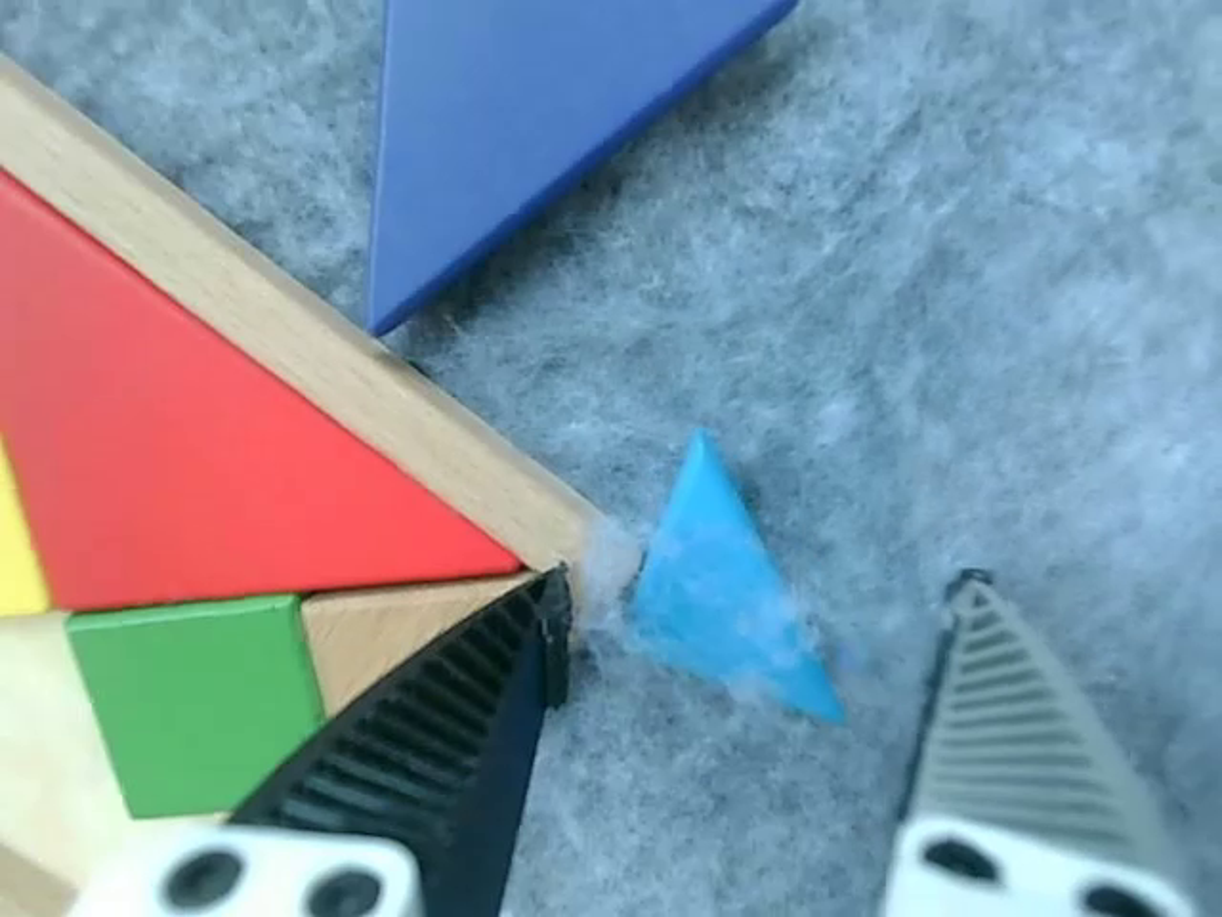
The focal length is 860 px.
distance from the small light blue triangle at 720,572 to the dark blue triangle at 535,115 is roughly 63 millimetres
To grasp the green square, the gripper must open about 35 millimetres.
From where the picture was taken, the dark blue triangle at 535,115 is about 102 millimetres away.
